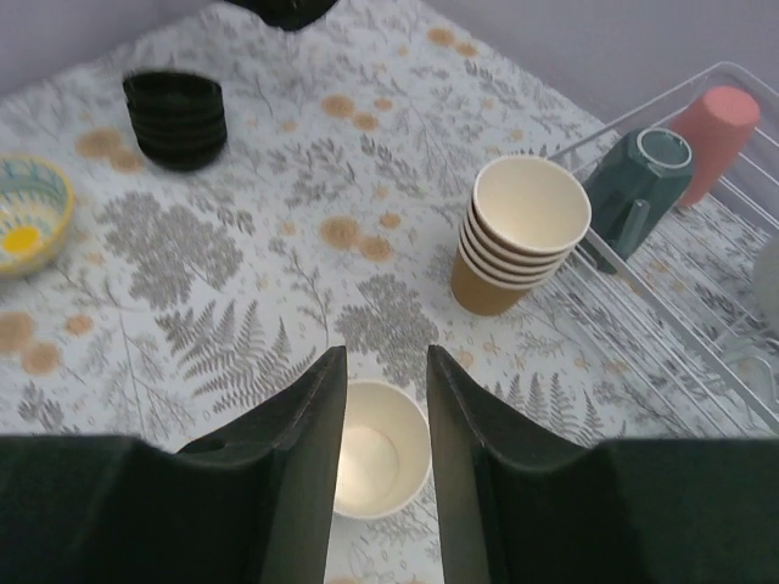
Tell the distance of the fingers tips to the paper cup at column 380, row 454. Report lengths in metres.
0.267 m.
